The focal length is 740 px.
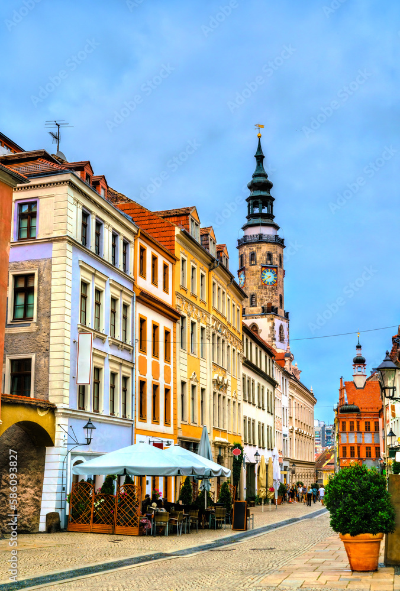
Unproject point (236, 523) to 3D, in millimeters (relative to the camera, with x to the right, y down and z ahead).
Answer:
(1279, 7910, 25703)

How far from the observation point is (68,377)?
83.9 feet

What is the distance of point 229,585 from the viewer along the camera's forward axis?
39.0 feet

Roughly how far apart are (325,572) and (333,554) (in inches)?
169

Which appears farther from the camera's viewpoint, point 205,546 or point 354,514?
point 205,546

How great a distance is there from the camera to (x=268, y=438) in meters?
66.6

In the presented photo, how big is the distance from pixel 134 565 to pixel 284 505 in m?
45.2

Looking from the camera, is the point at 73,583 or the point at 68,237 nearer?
the point at 73,583

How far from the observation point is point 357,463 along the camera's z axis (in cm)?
1406

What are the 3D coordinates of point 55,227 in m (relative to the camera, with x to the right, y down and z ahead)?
(-5.17, -2.44, 26.53)

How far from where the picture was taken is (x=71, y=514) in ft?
76.3

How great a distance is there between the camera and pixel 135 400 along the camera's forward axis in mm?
32031

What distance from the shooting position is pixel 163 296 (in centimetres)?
3691

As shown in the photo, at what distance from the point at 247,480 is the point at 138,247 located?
1087 inches

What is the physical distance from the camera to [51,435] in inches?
963

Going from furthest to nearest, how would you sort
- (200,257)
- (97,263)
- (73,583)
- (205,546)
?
(200,257) → (97,263) → (205,546) → (73,583)

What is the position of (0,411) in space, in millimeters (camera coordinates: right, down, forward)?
(-5727, 3345, 21375)

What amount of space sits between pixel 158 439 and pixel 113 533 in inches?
491

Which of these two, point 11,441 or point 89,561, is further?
point 11,441

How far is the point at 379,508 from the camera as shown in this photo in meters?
13.1

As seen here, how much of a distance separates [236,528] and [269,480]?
2409 centimetres

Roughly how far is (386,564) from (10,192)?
15.3 meters

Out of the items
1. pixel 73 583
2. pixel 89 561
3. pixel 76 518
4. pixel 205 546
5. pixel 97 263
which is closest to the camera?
pixel 73 583
